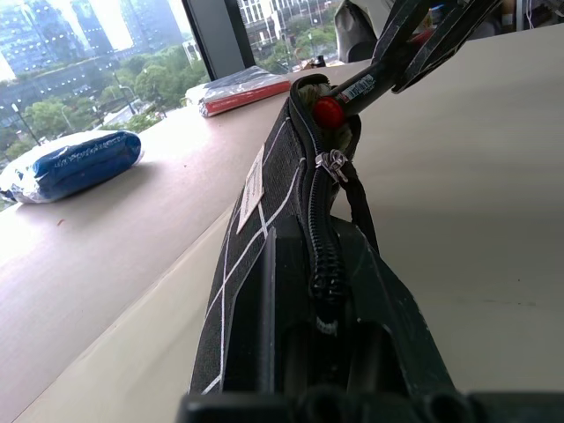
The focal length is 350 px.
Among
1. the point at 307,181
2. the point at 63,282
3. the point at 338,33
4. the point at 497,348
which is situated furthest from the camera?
the point at 338,33

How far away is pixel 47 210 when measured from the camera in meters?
0.432

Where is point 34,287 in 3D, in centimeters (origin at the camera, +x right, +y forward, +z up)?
(-20.1, 28.2, -6.0)

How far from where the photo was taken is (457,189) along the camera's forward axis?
0.760 feet

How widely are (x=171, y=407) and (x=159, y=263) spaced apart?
0.122 meters

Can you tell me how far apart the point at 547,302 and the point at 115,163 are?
0.472 metres

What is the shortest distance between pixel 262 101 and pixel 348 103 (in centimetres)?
45.4

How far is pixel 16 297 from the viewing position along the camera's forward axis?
27.7cm

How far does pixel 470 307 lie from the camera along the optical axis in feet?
0.526

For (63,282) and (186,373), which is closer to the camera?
(186,373)

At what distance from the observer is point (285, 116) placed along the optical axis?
148 millimetres

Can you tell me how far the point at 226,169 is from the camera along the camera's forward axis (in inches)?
14.98

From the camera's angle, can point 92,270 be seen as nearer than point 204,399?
No

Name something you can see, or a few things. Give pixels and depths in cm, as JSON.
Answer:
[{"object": "white label", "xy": [251, 182], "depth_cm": 16.9}]

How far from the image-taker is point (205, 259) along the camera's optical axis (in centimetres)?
25.1

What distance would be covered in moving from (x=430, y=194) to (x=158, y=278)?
19.8cm

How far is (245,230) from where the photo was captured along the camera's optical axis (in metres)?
0.151

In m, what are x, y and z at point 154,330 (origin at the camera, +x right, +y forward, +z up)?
(-0.075, 0.205, -0.069)
